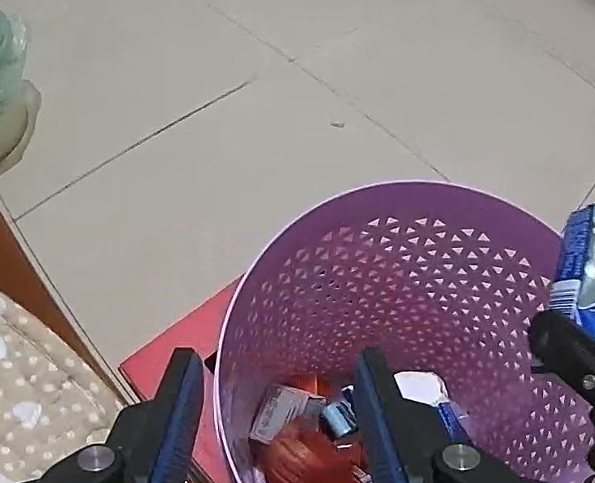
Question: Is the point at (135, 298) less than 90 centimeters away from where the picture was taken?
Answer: yes

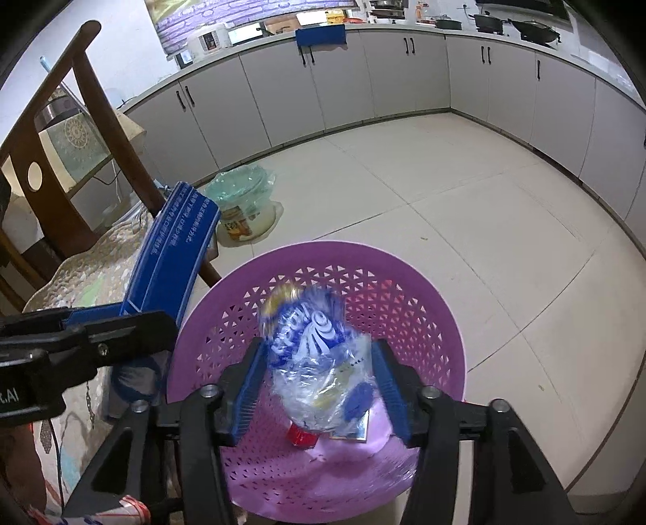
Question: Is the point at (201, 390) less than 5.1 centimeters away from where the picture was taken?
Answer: no

